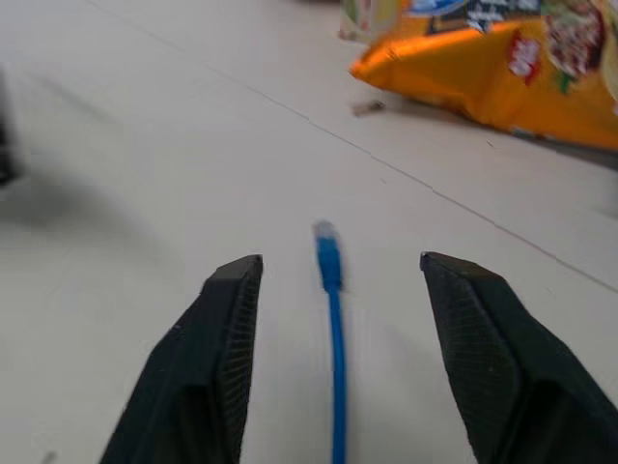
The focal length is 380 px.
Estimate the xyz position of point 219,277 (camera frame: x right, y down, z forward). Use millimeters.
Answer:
(-18, 10, 81)

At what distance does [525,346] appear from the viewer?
0.062 meters

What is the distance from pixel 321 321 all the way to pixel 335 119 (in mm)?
187

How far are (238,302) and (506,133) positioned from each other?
29.3 cm

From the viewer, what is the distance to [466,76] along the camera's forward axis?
10.69 inches

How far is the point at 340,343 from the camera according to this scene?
156 millimetres

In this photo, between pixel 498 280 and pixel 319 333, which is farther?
pixel 319 333

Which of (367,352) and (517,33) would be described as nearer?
(367,352)

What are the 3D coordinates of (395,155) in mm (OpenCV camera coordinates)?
(65, -54, 271)

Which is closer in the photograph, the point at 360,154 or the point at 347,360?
the point at 347,360

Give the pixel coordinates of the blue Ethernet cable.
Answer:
[333,320]

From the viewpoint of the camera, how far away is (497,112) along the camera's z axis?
0.920 feet

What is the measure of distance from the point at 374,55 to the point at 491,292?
253mm

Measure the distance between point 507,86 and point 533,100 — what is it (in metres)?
0.020

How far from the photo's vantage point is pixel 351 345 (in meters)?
0.157

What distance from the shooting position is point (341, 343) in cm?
15.6

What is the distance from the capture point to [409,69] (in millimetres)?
276

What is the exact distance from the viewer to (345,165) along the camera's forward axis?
260 mm
